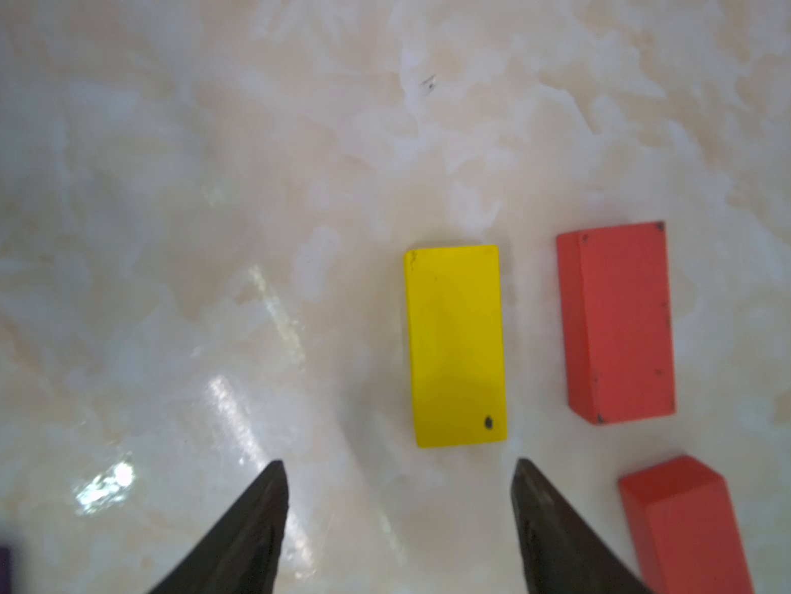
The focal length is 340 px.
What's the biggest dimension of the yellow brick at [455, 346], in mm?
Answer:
58mm
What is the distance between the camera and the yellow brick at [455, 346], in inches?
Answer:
4.1in
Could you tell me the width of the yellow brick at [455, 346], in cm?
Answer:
3.0cm
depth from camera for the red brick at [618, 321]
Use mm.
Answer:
108mm
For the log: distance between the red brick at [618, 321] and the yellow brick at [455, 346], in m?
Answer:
0.053m
